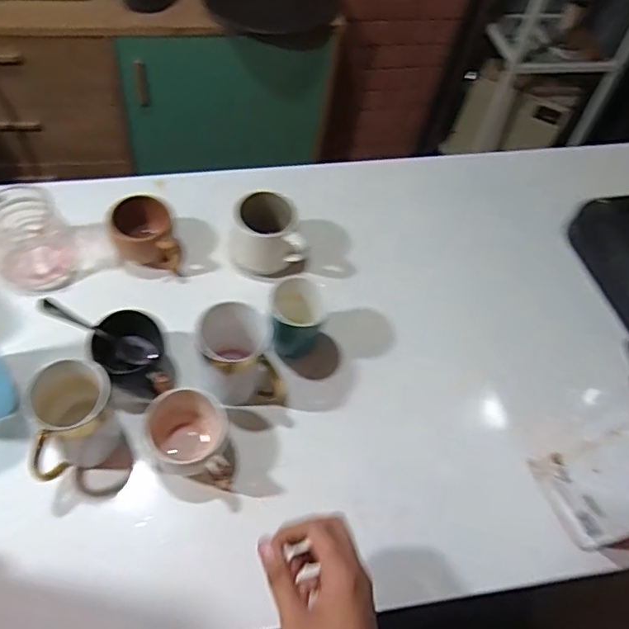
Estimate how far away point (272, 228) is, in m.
0.639
